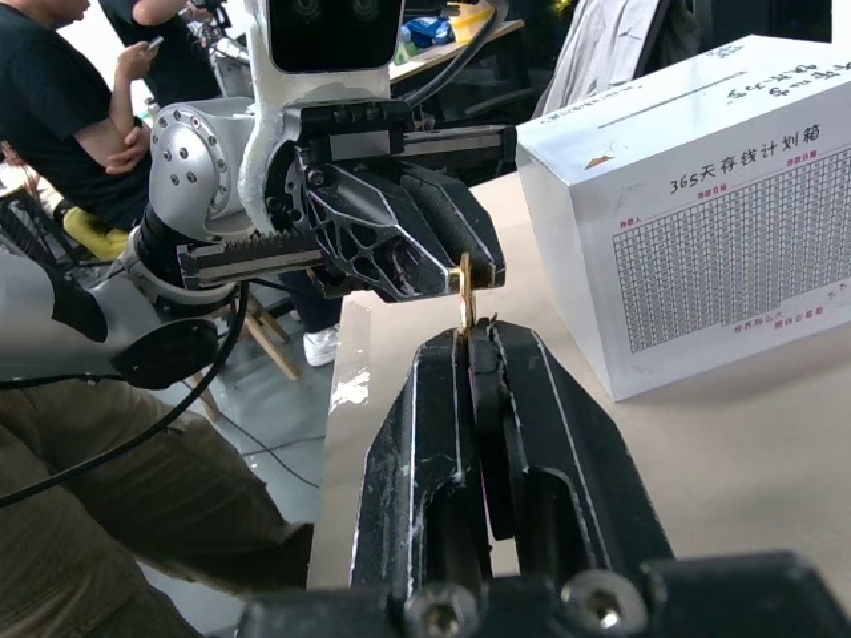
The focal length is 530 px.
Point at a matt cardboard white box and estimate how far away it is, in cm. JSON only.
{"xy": [686, 192], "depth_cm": 25.3}
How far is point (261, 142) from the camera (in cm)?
18.5
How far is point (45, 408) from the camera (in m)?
0.461
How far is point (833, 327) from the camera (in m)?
0.301
